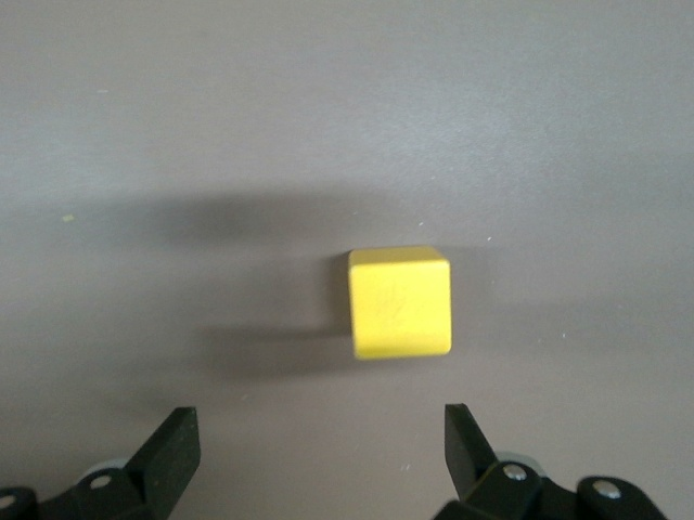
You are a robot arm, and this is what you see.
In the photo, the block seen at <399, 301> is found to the right of the gripper.
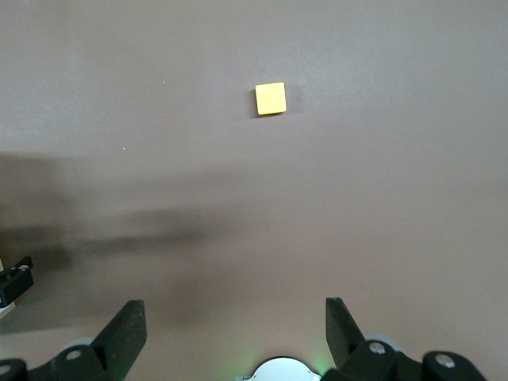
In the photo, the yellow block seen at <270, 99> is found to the right of the gripper.
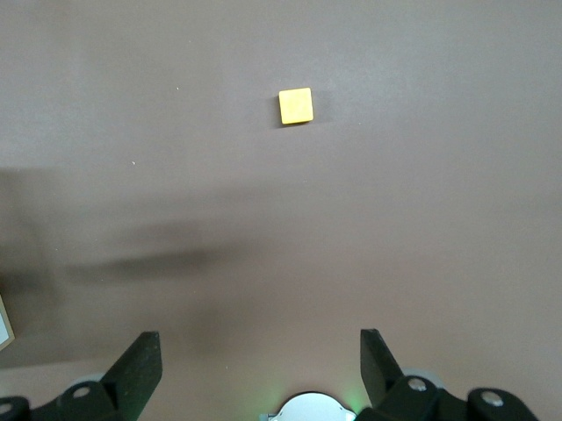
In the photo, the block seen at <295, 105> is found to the right of the gripper.
